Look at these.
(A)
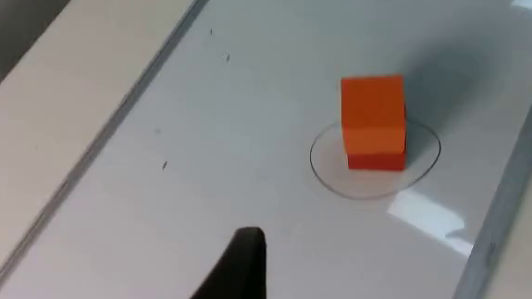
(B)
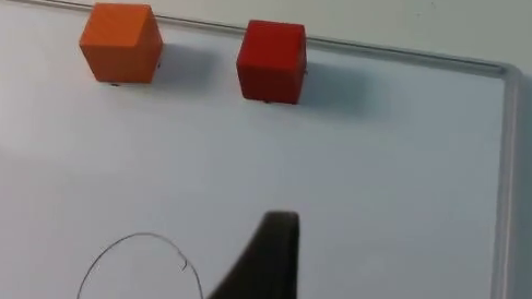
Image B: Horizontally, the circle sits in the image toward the left.
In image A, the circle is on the right.
